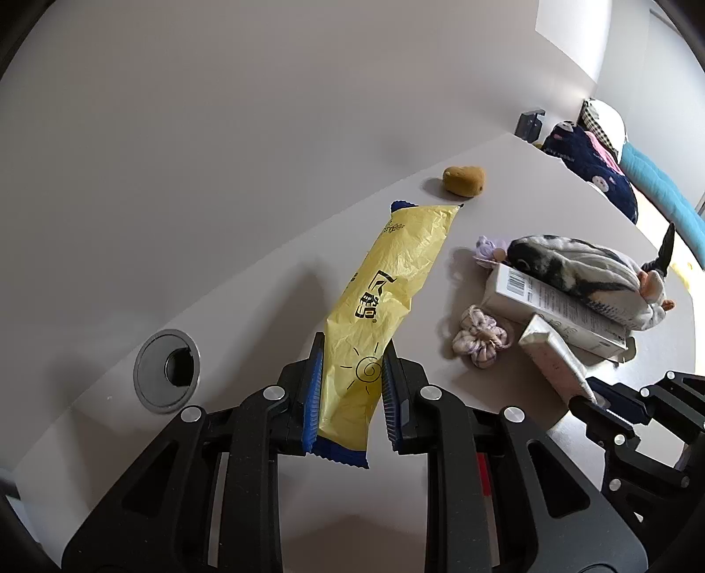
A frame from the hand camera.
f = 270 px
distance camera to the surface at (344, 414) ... 9.3 cm
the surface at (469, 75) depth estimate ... 21.8 cm
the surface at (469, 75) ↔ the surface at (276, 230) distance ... 27.0 cm
